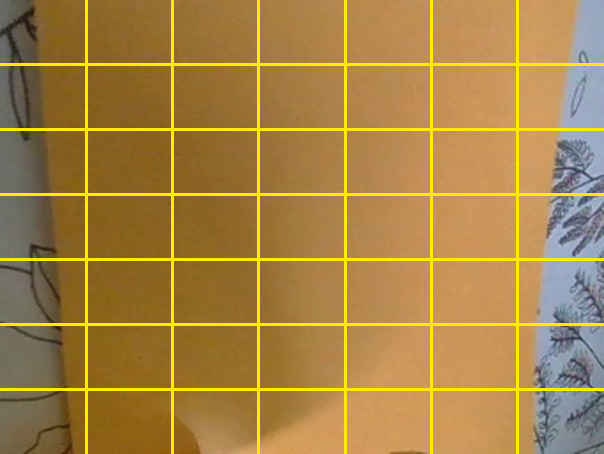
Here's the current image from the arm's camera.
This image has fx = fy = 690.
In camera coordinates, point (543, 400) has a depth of 0.154 m.
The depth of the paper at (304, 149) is 0.090 m.
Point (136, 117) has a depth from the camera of 0.073 m.
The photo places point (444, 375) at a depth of 0.124 m.
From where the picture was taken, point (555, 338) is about 0.151 m away.
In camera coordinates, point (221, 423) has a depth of 0.091 m.
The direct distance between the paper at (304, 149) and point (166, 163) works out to 0.020 m.
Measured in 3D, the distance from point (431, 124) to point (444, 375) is 0.046 m.
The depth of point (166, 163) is 0.077 m.
